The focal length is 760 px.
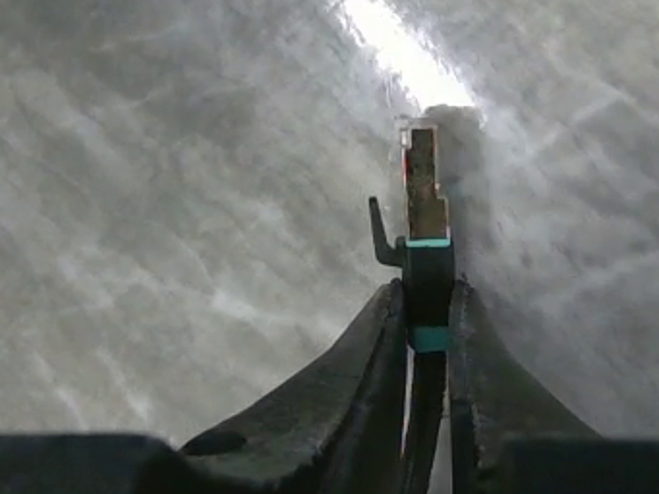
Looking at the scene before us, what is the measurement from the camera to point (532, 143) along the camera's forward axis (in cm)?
14.1

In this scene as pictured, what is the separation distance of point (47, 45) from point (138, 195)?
0.039 m

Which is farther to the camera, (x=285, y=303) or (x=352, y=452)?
(x=285, y=303)

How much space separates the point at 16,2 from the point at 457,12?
4.01 inches

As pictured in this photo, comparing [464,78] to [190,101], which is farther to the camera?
[190,101]

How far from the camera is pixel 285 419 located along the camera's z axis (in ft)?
0.280

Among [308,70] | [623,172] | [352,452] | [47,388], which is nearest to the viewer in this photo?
[352,452]

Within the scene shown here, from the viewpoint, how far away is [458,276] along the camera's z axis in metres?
0.154

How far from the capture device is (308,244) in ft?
0.545

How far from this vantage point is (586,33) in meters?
0.131

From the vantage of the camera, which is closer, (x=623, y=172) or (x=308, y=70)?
(x=623, y=172)

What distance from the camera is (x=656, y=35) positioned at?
127 mm

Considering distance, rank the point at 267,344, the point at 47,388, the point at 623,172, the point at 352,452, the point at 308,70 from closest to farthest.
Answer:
the point at 352,452 < the point at 623,172 < the point at 308,70 < the point at 267,344 < the point at 47,388

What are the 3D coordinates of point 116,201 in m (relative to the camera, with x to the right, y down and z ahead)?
(-0.048, -0.011, 0.184)

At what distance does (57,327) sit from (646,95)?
0.150 metres

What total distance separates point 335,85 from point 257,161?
24 mm

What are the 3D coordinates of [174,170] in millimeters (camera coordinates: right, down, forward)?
(-33, -17, 175)

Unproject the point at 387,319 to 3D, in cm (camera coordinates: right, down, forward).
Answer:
(0.9, 1.1, 12.2)

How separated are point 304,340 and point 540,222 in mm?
60

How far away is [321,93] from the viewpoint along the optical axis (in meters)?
0.156

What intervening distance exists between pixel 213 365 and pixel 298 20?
8.2 centimetres

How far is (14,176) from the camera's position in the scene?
194 millimetres

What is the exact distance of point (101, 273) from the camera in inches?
7.51
